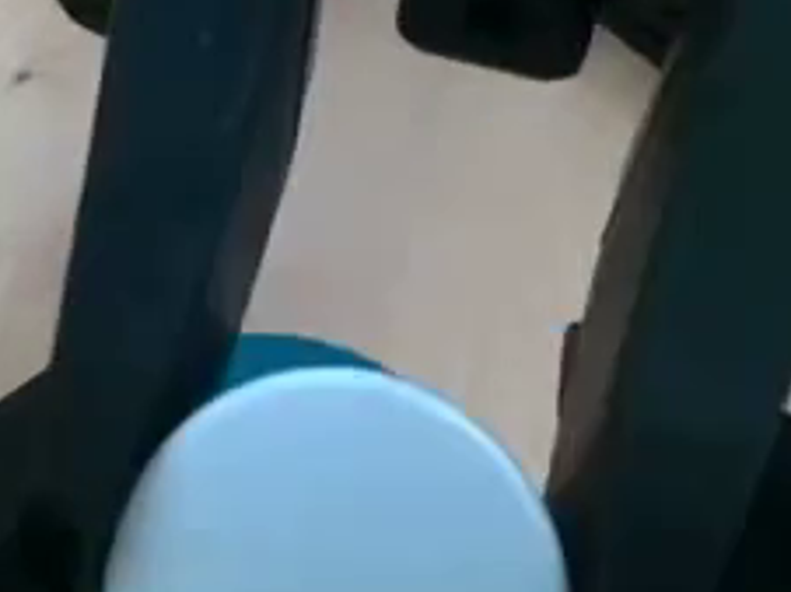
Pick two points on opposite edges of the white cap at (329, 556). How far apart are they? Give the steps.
Physical span ≈ 2.2 cm
Opposite edges: (110, 556), (561, 556)
Span in the image = 561 - 110 = 451 px
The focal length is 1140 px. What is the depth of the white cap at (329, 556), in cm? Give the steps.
Distance = focal length * physical span / span in the image = 1140 * 2.2 / 451 = 5.6 cm
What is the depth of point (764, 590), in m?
0.072
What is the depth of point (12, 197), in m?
0.293
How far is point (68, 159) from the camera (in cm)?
30.7
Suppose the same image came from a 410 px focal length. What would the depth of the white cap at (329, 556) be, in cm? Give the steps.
Distance = focal length * physical span / span in the image = 410 * 2.2 / 451 = 2.0 cm
